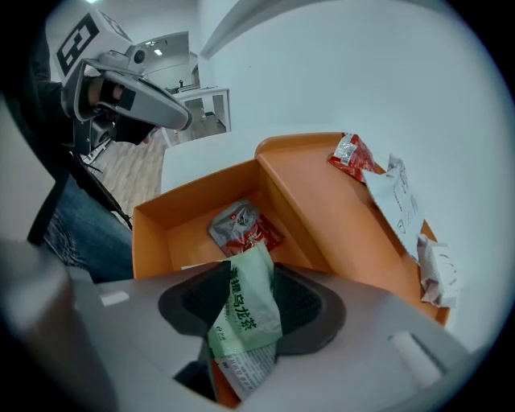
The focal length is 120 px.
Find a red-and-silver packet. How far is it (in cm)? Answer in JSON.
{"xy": [241, 227], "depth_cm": 13.2}
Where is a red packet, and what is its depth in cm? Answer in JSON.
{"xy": [352, 153], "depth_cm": 10.0}
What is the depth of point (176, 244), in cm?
12.4
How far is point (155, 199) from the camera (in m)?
0.09
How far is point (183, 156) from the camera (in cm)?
22.6
